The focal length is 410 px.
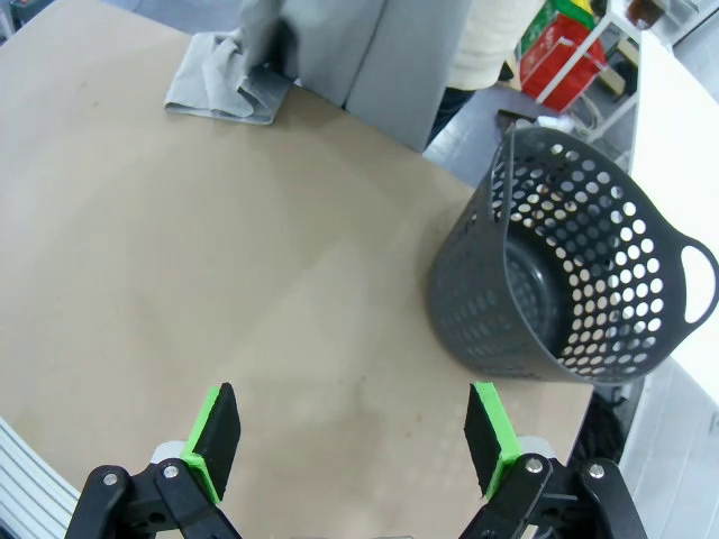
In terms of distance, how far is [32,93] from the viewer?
44.4 centimetres

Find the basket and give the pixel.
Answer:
(562, 281)

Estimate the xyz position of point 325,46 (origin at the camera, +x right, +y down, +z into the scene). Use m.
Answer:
(-0.044, -0.292, 0.447)

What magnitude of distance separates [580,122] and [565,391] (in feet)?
6.351

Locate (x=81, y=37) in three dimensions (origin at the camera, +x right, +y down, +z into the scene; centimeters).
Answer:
(-48.1, -42.1, 48.9)

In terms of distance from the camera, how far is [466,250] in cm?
34.4

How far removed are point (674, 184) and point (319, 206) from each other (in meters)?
0.791

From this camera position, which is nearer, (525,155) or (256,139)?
(525,155)

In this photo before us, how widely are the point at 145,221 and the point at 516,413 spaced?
1.654ft

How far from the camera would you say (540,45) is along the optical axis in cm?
166.6

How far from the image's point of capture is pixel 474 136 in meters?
1.662

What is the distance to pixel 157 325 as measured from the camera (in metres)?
0.405

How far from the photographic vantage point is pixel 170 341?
1.321 ft

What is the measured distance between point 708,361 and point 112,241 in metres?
0.999

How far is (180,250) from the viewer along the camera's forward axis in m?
0.433

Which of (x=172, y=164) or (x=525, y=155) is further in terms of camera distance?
(x=172, y=164)

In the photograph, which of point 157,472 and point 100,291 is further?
point 100,291

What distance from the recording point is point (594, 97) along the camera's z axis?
2079 mm
